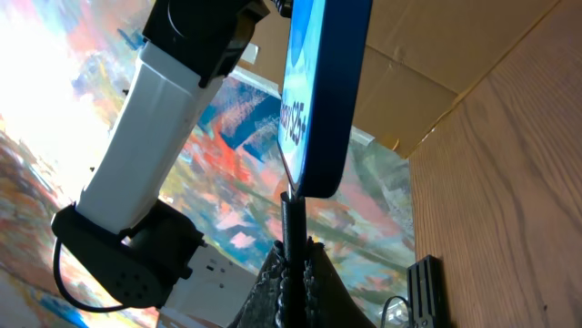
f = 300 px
Query: Which is further into the scene, pixel (464, 138) or pixel (275, 146)?
Result: pixel (275, 146)
Query: Does the gap between the lens and pixel (197, 282) exceed 30 inches?
Result: no
Query: Range to pixel (264, 107), in inches? A rough figure will do.
Result: 34 inches
Query: What's the z-distance of pixel (262, 273) from the camera, in inches? A rough figure will do.
Result: 3 inches
Query: Estimate the distance from the camera to pixel (231, 277). (in inches) A rough figure will do.
Result: 13 inches
Query: Using depth, how far is pixel (242, 245) from pixel (262, 273), in inches? A rough figure will do.
Result: 53 inches
Query: Compute the norm of the vector from pixel (464, 138) to pixel (275, 146). (in inches) A rough figure will do.
Result: 21 inches
Query: What's the camera depth reading for pixel (242, 245), in inches? A rough figure will do.
Result: 53 inches
